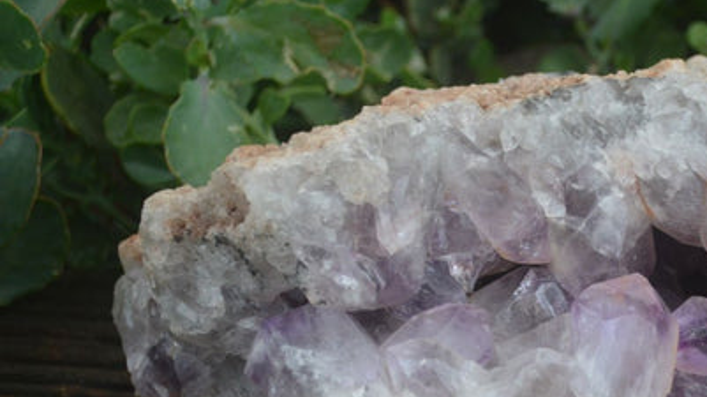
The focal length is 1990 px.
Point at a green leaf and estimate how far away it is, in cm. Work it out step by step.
Pixel: (286, 46)
Opposite edges: (212, 37), (362, 53)
Apparent size = √((362 − 212)² + (53 − 37)²) = 151 px
True size ≈ 5.1 cm
Depth = focal length × true size / apparent size = 1990 × 5.1 / 151 = 67.2 cm
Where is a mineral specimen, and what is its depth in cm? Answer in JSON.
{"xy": [559, 277], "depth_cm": 57.7}
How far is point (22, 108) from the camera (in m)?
0.704
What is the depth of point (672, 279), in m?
0.612
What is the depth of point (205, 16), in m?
0.671
